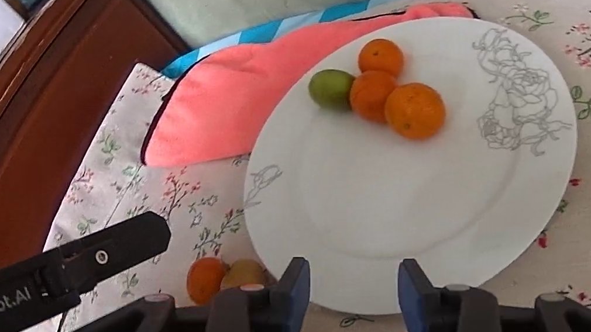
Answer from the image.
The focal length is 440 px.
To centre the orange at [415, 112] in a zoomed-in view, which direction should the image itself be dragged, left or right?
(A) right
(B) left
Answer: B
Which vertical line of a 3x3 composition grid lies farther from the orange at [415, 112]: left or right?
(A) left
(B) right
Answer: A
